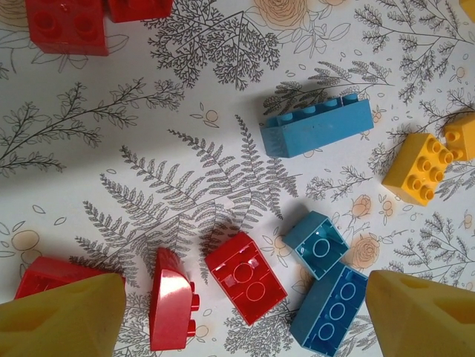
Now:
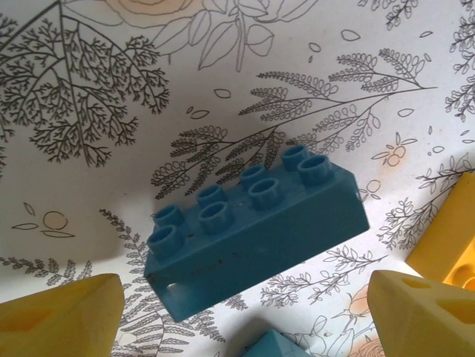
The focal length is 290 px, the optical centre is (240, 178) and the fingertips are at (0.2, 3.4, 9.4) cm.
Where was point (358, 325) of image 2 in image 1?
[356, 224]
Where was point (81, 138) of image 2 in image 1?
[236, 74]
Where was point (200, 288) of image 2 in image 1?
[305, 137]
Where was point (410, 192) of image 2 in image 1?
[383, 139]
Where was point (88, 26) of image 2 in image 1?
[252, 23]
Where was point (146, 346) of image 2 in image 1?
[238, 212]
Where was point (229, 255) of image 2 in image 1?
[317, 124]
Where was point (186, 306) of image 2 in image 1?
[298, 145]
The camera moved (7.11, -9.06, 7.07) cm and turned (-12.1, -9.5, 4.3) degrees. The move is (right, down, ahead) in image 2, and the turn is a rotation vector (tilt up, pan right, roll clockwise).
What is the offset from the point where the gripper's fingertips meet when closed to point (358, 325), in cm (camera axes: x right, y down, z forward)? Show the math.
In image 1: (356, 224)
Lens distortion: small
Without the rotation = (356, 224) rotated by (12.1, 9.5, -4.3) degrees = (416, 152)
Parallax in y = 152 - 325 = -173 px
Pixels from centre = 152 - 178 = -26 px
Depth = (focal length * move down - pixels from centre * move ahead) / parallax = (290 * (-9.06) - (-26) * 7.07) / (-173) = (-2627.4 - (-183.82)) / (-173) = -2443.58 / (-173) = 14.1 cm
Right of the camera = (x - centre x) * depth / focal length = (358 - 240) * 14.1 / 290 = 5.7 cm
Down from the camera = (y - centre y) * depth / focal length = (325 - 178) * 14.1 / 290 = 7.1 cm
Offset = (right, down, depth) - fingertips = (5.7, 7.1, 14.1) - (0.2, 3.4, 9.4) = (5.5, 3.7, 4.7) cm
Would closing now pinch that exact spot? no
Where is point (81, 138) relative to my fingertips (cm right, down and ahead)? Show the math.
In image 1: (236, 74)
Lens distortion: small
Without the rotation = (236, 74) rotated by (12.1, 9.5, -4.3) degrees = (275, -5)
Parallax in x = 275 - 81 = 194 px
Pixels from centre = 275 - 240 = 35 px
Depth = (focal length * move right - pixels from centre * move ahead) / parallax = (290 * 7.11 - 35 * 7.07) / 194 = (2061.9 - 247.45) / 194 = 1814.45 / 194 = 9.4 cm
Right of the camera = (x - centre x) * depth / focal length = (81 - 240) * 9.4 / 290 = -5.2 cm
Down from the camera = (y - centre y) * depth / focal length = (138 - 178) * 9.4 / 290 = -1.3 cm
Offset = (right, down, depth) - fingertips = (-5.2, -1.3, 9.4) - (0.2, 3.4, 9.4) = (-5.4, -4.7, 0.0) cm
Would closing now pinch that exact spot? no
